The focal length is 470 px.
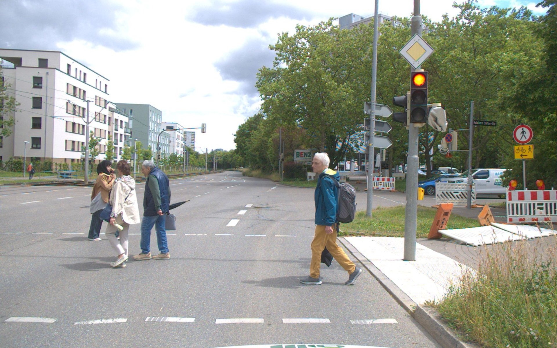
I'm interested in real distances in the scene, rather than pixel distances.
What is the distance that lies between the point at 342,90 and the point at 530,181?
21.7 meters

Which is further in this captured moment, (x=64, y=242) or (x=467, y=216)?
(x=467, y=216)

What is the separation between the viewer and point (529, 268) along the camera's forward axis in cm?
451

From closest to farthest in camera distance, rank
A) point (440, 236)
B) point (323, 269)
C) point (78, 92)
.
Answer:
point (323, 269), point (440, 236), point (78, 92)

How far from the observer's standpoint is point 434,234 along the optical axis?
10.7m

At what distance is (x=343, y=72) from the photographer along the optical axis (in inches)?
1955

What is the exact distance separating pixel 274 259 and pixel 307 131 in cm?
4179

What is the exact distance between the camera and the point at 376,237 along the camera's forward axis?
10.7m

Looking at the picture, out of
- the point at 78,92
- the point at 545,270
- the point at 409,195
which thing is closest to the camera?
the point at 545,270

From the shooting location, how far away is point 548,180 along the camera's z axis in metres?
17.5

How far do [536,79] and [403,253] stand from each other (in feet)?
34.2

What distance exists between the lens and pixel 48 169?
65497mm

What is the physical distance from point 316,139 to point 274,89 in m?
14.1

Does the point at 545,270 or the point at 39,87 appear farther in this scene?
the point at 39,87

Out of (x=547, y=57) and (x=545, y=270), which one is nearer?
(x=545, y=270)

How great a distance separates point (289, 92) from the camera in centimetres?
4194

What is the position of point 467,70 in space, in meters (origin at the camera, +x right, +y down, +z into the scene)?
(12.62, -6.57, 32.02)

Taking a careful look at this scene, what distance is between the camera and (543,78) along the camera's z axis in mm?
15960

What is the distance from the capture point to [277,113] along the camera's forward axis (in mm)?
43014

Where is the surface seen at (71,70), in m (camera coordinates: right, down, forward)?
(-34.20, -15.58, 75.78)

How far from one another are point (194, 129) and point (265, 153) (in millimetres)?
14967

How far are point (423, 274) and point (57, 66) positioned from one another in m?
76.1

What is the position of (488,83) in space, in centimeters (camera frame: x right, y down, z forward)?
(1342, -544, 3063)
